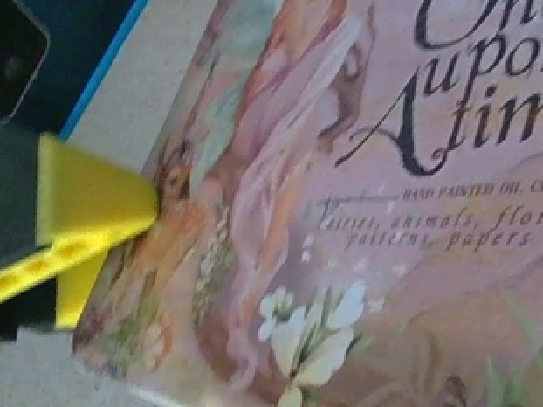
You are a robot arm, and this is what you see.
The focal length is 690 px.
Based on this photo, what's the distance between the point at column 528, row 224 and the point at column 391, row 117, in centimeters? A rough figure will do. About 5 centimeters.
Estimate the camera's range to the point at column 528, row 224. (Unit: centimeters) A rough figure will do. 11 centimeters.
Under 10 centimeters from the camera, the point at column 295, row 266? no
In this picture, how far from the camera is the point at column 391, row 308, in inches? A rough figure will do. Roughly 5 inches.
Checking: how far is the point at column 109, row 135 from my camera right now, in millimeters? Estimated at 598 millimeters.
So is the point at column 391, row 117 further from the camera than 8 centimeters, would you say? yes
